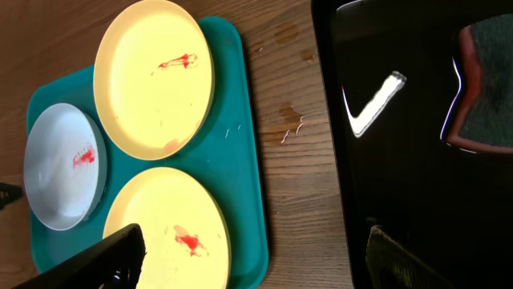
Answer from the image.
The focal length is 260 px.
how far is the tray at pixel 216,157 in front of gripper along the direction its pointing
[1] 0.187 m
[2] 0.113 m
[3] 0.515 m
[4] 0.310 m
[1] 0.187 m
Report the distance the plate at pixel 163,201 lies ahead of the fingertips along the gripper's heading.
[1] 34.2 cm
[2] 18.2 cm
[2] 18.2 cm
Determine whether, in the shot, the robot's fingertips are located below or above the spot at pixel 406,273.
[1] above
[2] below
[1] above
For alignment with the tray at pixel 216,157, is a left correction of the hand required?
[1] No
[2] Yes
[2] Yes
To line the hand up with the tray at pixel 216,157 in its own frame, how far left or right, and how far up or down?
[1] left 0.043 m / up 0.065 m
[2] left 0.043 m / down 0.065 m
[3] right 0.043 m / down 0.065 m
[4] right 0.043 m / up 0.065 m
[2] left 0.043 m / down 0.065 m
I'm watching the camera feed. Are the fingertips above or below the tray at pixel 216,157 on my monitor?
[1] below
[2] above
[1] below
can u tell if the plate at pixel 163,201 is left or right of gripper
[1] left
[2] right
[1] left
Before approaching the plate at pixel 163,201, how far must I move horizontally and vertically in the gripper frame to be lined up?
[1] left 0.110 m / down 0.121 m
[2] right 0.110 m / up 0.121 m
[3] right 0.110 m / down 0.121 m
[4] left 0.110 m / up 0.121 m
[1] left 0.110 m / down 0.121 m
